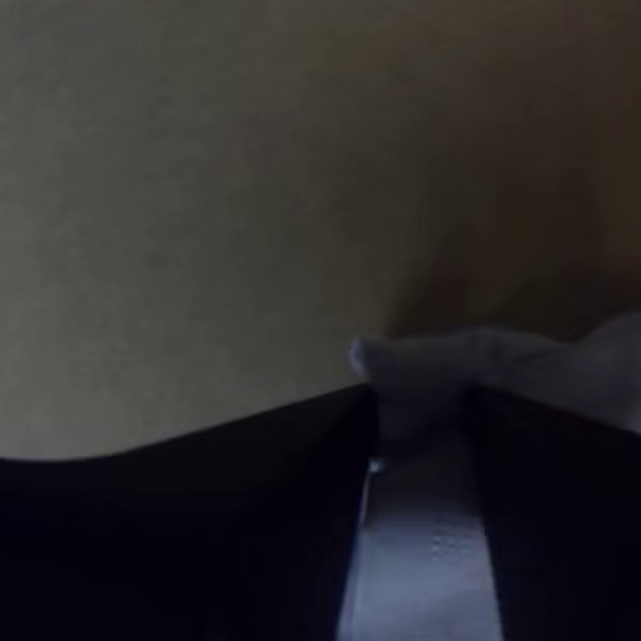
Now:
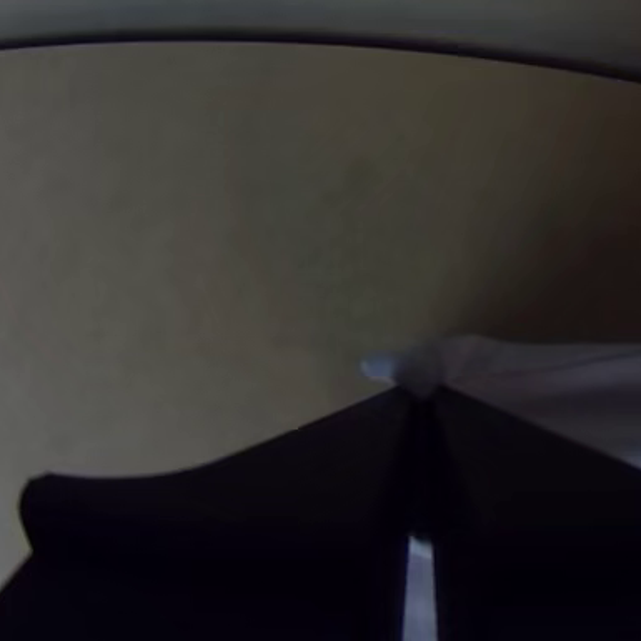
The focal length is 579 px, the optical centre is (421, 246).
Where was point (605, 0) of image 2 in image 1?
out of view
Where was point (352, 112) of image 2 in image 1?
[326, 63]
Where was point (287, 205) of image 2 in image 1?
[206, 255]
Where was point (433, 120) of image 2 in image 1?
[483, 70]
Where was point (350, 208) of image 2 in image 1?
[324, 257]
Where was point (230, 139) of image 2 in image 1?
[114, 133]
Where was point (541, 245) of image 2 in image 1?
out of view
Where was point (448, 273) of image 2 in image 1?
[521, 382]
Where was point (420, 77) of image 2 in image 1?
out of view
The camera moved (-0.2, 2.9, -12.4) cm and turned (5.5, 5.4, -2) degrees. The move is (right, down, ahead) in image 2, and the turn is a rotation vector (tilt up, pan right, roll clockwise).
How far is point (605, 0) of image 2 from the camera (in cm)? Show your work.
In image 1: out of view, so can't triangulate
Depth ≈ 24.9 cm
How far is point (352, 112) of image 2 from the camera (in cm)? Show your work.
In image 1: (326, 63)
Lens distortion: too large to triangulate
Depth ≈ 25.8 cm
